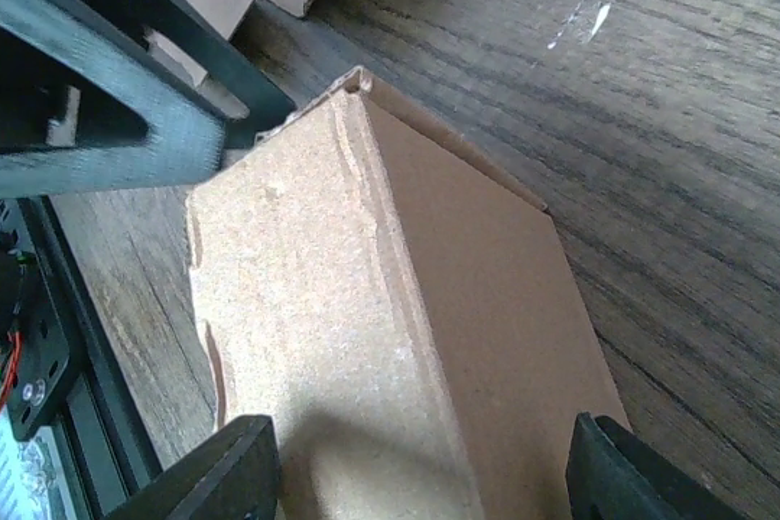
<question>Tell me the horizontal and vertical moves to align the end effector with the small white scratch @ [605, 7]. Use millimeters.</question>
<answer>61 to the right and 64 up</answer>
<question>tcp to the cardboard @ [390, 306] along the approach axis, how far
Use millimeters. Digits only.</question>
<answer>7</answer>
<question>how far left right up down to get on the cardboard @ [390, 306]
Use millimeters.</question>
<answer>6 to the left and 24 up</answer>
<question>What distance separates the small white scratch @ [605, 7] from the camera? Use millimeters. Digits only.</question>
<answer>188</answer>
